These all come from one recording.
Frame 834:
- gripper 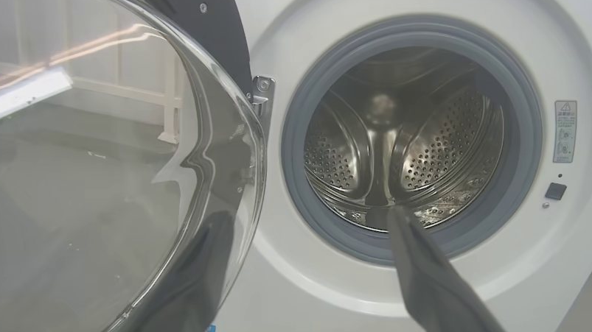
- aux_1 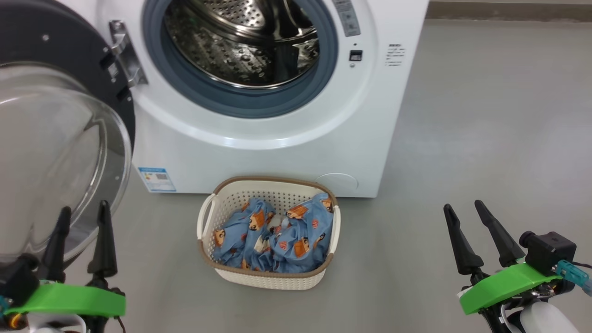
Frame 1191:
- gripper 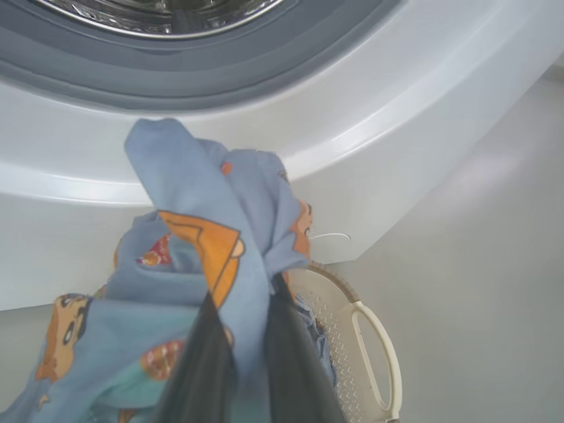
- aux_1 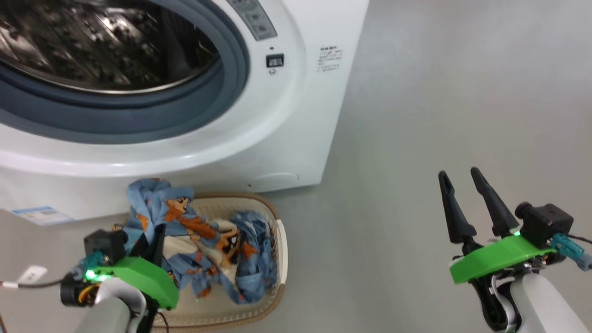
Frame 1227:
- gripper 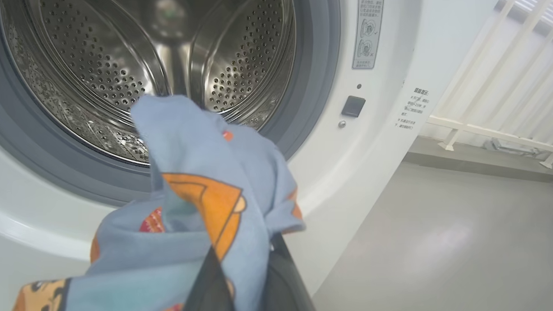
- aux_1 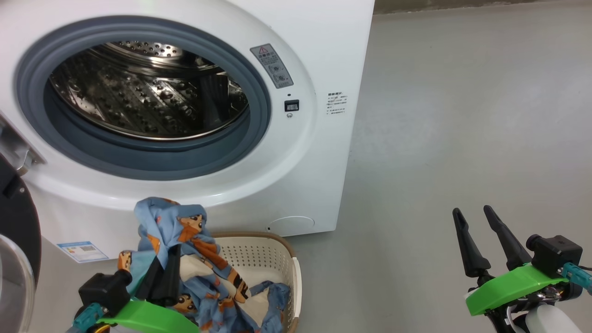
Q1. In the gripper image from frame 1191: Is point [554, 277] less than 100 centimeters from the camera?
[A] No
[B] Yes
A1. B

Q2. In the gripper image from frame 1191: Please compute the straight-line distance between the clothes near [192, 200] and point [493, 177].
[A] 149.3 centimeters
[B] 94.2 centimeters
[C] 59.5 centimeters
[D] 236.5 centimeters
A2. B

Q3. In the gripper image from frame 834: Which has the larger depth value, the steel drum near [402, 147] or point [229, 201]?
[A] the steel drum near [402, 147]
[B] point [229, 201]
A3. A

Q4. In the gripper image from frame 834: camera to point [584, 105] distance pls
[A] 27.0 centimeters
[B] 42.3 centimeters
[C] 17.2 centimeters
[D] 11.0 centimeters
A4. B

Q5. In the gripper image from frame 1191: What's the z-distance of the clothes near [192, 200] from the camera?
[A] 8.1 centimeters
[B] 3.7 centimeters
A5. A

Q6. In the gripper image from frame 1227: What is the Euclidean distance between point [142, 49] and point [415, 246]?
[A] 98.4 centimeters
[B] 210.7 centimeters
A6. A

